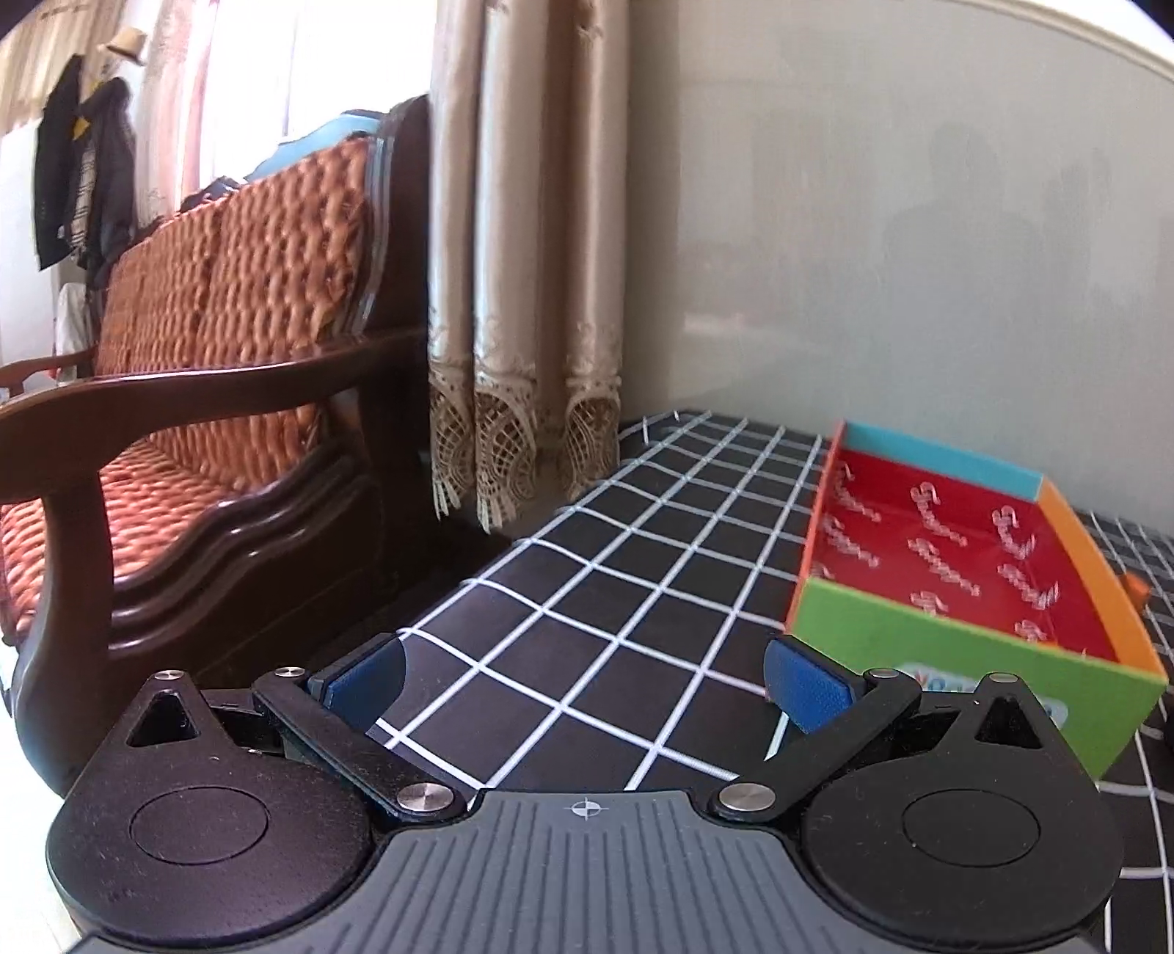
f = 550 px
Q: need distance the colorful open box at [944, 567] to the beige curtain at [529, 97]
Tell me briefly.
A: About 53.5 cm.
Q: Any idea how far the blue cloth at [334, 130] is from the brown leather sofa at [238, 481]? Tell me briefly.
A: I get 56.4 cm.
